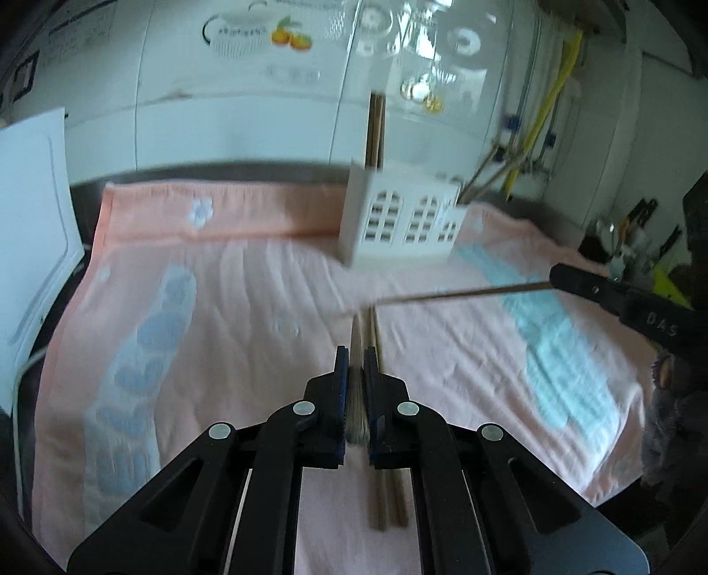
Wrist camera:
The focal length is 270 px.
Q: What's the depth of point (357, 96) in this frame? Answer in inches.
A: approximately 14.3 inches
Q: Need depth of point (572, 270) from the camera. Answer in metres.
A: approximately 0.143 metres
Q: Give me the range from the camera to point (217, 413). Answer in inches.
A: approximately 7.1 inches
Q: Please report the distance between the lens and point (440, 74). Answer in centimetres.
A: approximately 36.9 centimetres
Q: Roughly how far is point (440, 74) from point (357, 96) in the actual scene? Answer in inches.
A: approximately 6.7 inches
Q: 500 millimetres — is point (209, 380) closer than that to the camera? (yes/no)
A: yes
